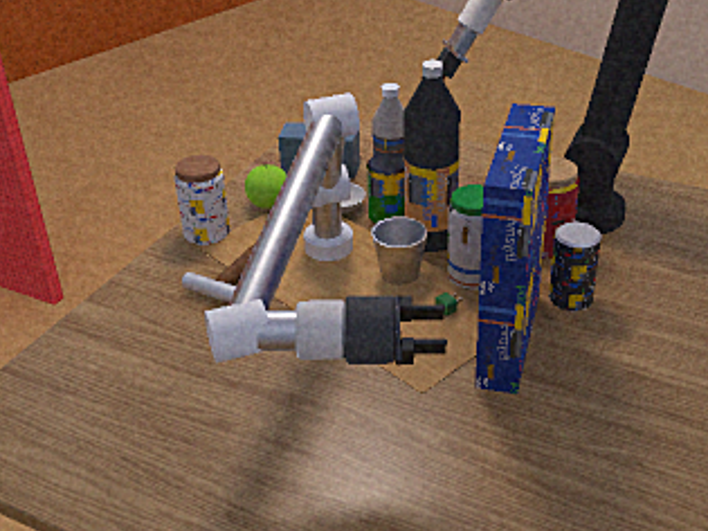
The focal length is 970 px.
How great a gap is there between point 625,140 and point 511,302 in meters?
0.506

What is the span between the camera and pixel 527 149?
3.986 feet

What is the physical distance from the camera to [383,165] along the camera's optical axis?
64.02 inches

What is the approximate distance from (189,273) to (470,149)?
25.48 inches

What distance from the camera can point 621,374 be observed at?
4.400 ft

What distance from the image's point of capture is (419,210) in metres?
1.566

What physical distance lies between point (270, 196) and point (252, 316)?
589mm

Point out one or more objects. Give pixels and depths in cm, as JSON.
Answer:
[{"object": "can", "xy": [385, 185], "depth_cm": 162.1}, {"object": "box", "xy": [513, 246], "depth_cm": 118.4}, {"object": "jar", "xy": [466, 237], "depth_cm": 145.3}]

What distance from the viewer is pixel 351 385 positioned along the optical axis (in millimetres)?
1344

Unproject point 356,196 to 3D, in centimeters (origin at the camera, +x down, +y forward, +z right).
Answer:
(-12.2, 173.4, 0.4)

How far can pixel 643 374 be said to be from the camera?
1339mm

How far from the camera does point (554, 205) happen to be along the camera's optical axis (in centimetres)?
151.3

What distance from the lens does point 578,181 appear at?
1526 millimetres

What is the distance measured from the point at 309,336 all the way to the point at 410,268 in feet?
1.384

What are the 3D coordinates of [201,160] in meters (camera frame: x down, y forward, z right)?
(-0.173, 1.606, -0.252)
